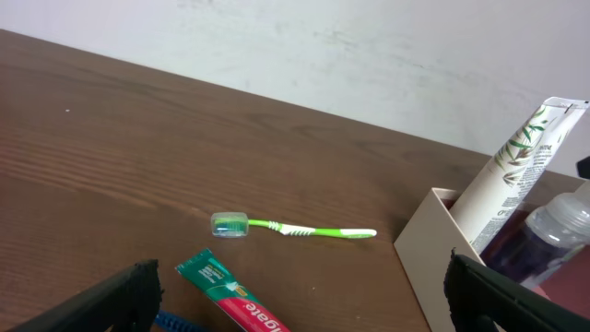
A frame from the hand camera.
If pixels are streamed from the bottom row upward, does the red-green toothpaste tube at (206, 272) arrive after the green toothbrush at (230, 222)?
no
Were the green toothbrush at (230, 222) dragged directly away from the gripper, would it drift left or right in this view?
left
